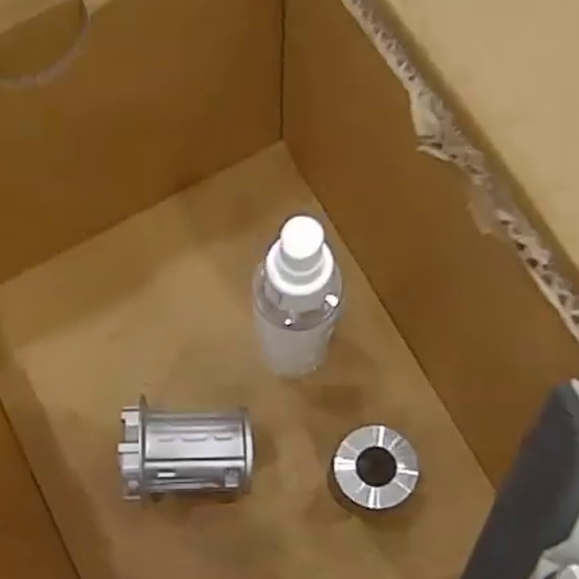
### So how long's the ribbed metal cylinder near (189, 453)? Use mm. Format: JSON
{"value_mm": 64}

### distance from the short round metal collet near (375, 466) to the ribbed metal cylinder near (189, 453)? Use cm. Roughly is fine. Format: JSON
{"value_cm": 9}

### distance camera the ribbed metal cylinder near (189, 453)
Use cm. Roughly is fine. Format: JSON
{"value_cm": 31}

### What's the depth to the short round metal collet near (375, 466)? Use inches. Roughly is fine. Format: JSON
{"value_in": 12}

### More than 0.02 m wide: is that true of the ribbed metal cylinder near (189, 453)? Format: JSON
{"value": true}

